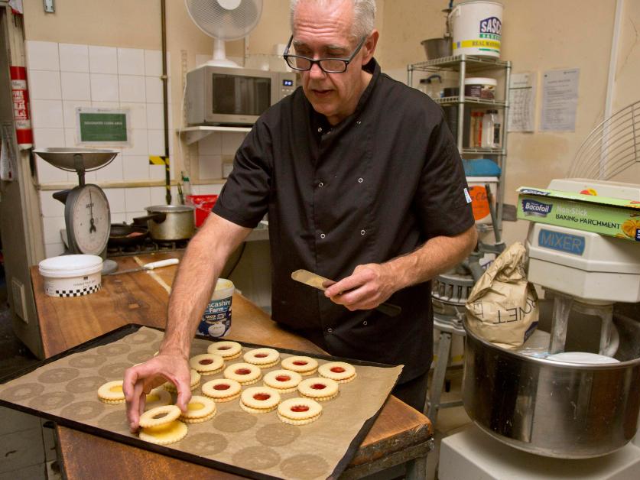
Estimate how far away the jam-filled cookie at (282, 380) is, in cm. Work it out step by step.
Opposite edges: (262, 379), (302, 379)
Real size ≈ 8.1 cm
Apparent size = 302 - 262 = 40 px
Focal length ≈ 530 px
Distance = focal length * real size / apparent size = 530 * 8.1 / 40 = 107.3 cm
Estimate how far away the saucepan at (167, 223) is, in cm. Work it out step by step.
Opposite edges: (145, 224), (195, 224)
Real size ≈ 23.8 cm
Apparent size = 195 - 145 = 50 px
Distance = focal length * real size / apparent size = 530 * 23.8 / 50 = 252.3 cm
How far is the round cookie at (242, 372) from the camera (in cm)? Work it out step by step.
Opposite edges: (226, 367), (259, 379)
Real size ≈ 7.5 cm
Apparent size = sqrt((259 - 226)^2 + (379 - 367)^2) = 35 px
Distance = focal length * real size / apparent size = 530 * 7.5 / 35 = 113.6 cm
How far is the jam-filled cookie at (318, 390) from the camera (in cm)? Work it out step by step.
Opposite edges: (297, 389), (338, 389)
Real size ≈ 8.1 cm
Apparent size = 338 - 297 = 41 px
Distance = focal length * real size / apparent size = 530 * 8.1 / 41 = 104.7 cm
